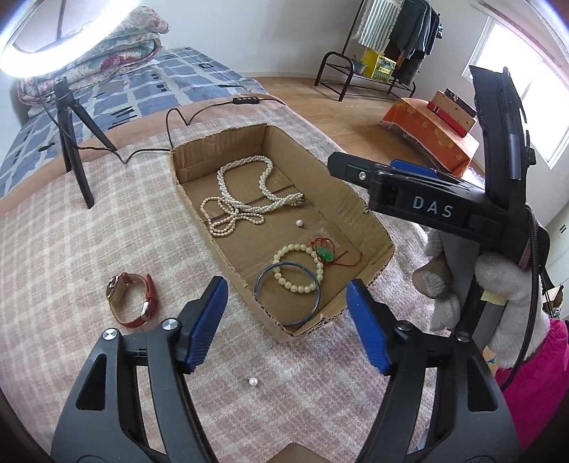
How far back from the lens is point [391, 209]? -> Estimated at 10 centimeters.
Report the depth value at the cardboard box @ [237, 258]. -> Roughly 24 centimeters from the viewpoint.
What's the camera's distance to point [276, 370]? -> I'd say 18 centimeters.
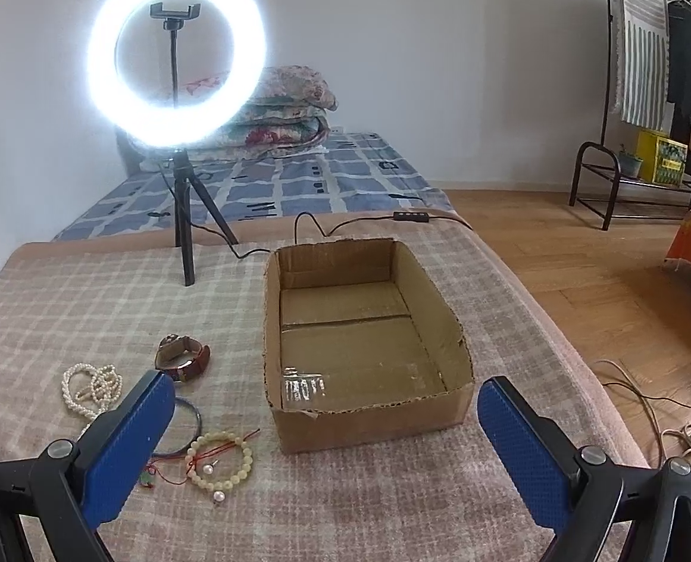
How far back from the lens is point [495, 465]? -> Estimated at 27 centimeters.
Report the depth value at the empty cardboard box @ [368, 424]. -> Roughly 26 centimeters from the viewpoint.
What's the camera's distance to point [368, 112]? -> I'd say 164 centimeters.
